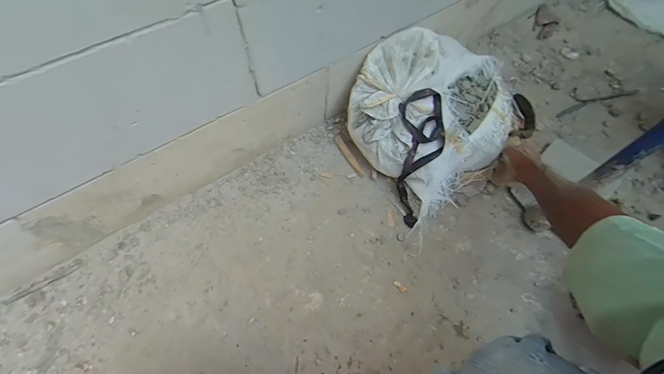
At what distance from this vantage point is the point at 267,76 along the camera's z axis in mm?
557

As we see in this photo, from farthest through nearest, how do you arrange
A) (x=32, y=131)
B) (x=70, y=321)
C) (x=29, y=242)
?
(x=70, y=321), (x=29, y=242), (x=32, y=131)

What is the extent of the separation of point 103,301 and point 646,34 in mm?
1779

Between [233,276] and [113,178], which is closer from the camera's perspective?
[113,178]

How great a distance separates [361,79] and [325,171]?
235 millimetres

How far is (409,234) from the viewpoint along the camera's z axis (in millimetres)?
691

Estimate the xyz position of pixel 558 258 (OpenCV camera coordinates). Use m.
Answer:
(0.512, 0.161, 0.678)

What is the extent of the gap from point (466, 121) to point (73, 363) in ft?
3.180

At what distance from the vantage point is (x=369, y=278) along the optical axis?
2.152 ft

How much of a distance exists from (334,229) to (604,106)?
89.2 centimetres

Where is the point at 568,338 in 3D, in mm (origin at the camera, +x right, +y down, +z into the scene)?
(476, 304, 604)

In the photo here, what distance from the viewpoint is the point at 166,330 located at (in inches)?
23.52

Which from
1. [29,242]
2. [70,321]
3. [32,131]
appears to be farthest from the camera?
[70,321]

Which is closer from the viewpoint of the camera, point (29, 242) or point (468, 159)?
point (29, 242)

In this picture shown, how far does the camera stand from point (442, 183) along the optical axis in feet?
2.336

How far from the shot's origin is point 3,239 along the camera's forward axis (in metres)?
0.502

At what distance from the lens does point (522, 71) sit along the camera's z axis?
940mm

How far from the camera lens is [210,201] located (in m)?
0.716

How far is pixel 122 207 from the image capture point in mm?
608

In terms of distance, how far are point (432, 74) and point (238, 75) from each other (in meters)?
0.467

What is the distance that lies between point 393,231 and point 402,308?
0.166 metres

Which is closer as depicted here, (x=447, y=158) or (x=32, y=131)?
(x=32, y=131)

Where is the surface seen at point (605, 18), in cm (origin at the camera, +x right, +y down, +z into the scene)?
(97.0, -59.6, 106.2)
